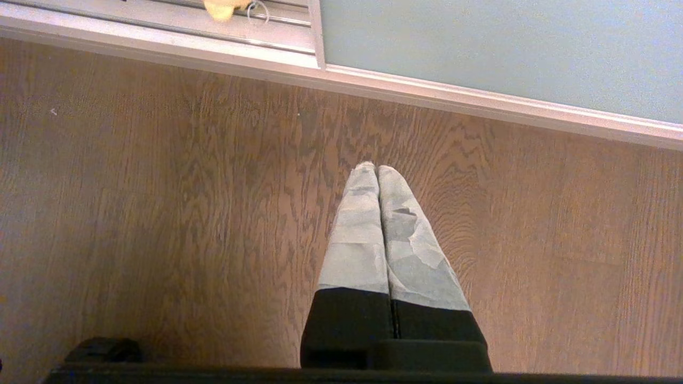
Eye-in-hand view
Which of the grey-green sliding door at (479, 48) or pixel (267, 222) is the shorter distance from the camera? Answer: The grey-green sliding door at (479, 48).
Guess how far pixel (605, 175) is from the lens. Answer: ~577 mm.
Distance of the grey-green sliding door at (479, 48) relative to pixel (269, 53)? Answer: ~289 mm.
I'd like the distance from the camera to pixel (207, 98). Answer: ~560 mm.
